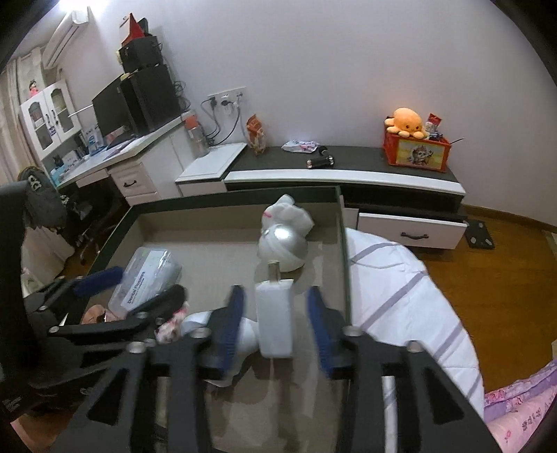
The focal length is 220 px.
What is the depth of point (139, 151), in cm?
80.8
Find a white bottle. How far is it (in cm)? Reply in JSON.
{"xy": [273, 294], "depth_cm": 12.9}
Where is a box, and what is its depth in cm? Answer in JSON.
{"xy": [281, 401], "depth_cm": 12.7}
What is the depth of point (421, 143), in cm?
73.5
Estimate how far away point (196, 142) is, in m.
1.13
